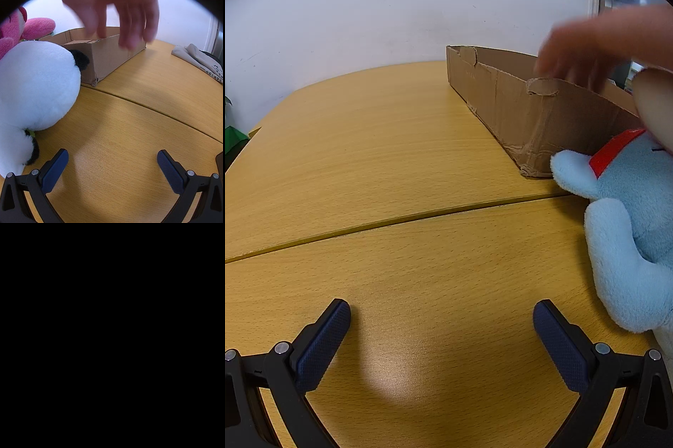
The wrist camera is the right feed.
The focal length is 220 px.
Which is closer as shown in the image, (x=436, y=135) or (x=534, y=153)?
(x=534, y=153)

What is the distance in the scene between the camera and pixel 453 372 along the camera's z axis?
0.087 meters

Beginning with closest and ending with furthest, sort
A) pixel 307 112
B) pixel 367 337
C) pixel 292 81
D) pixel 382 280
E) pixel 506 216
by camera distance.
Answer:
1. pixel 367 337
2. pixel 382 280
3. pixel 506 216
4. pixel 307 112
5. pixel 292 81

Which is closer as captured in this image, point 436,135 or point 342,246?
point 342,246

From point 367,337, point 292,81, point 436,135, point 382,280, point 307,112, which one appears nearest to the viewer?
point 367,337

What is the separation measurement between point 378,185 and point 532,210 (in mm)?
118

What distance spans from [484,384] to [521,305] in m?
0.047

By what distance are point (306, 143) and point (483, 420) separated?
0.319 meters

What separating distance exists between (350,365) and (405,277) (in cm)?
5.8

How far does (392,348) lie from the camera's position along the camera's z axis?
0.304 ft

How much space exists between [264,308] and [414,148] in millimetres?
184

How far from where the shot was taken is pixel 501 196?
0.161 m

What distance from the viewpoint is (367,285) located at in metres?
0.113

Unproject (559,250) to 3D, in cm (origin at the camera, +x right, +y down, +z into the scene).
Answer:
(7.4, 1.7, 13.2)

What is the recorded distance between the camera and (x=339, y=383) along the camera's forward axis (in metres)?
0.077

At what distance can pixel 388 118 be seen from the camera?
0.251 m

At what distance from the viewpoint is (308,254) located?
12.3cm

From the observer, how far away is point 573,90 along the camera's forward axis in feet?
0.371

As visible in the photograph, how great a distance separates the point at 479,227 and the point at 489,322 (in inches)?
2.42

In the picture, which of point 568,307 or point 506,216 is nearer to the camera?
point 568,307

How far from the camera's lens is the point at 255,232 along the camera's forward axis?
133 mm

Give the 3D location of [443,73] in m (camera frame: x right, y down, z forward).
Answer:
(-0.011, -0.378, 0.456)

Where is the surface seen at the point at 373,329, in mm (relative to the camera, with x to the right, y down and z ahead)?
(-38, 53, 98)
